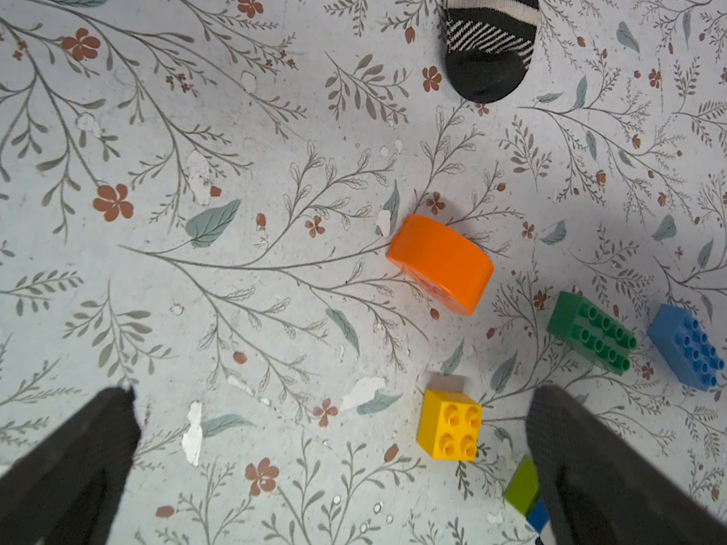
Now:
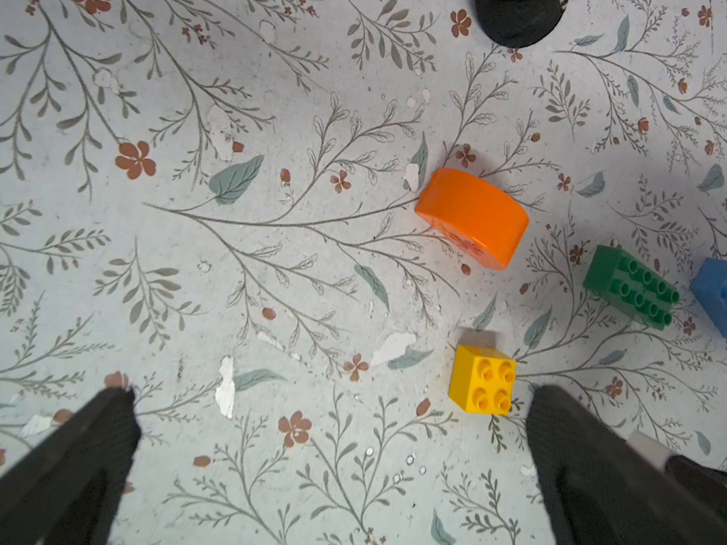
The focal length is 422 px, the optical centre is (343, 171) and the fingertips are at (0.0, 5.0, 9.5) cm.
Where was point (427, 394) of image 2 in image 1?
[395, 439]
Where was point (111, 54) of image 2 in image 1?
[95, 99]
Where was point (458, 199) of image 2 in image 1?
[427, 245]
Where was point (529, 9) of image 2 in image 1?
[495, 68]
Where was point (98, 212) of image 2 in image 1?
[73, 254]
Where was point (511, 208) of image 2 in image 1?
[477, 255]
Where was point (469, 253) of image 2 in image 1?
[437, 297]
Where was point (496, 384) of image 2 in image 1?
[463, 430]
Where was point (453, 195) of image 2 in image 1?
[422, 242]
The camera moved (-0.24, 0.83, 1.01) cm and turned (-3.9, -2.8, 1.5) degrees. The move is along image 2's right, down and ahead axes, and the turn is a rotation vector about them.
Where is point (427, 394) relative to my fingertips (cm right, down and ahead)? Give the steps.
Same point in image 1: (395, 439)
Lens distortion: small
Corrected for the turn = (395, 439) rotated by (3.9, 2.8, -1.5) degrees = (420, 400)
Disparity in x = 420 - 427 = -7 px, too small to triangulate
Estimated depth ≈ 26.4 cm
Right of the camera ≈ 5.3 cm
Down from the camera ≈ 13.1 cm
Offset = (right, down, depth) - fingertips = (5.3, 13.1, 26.4) - (0.0, 5.0, 9.5) = (5.3, 8.1, 16.9) cm
Between the fingers? no
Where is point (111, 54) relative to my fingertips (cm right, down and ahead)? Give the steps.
Same point in image 1: (95, 99)
Lens distortion: small, but non-square pixels can throw off triangulation
Estimated depth ≈ 20.7 cm
Right of the camera ≈ -11.4 cm
Down from the camera ≈ -5.4 cm
Offset = (right, down, depth) - fingertips = (-11.4, -5.4, 20.7) - (0.0, 5.0, 9.5) = (-11.4, -10.4, 11.2) cm
Between the fingers? no
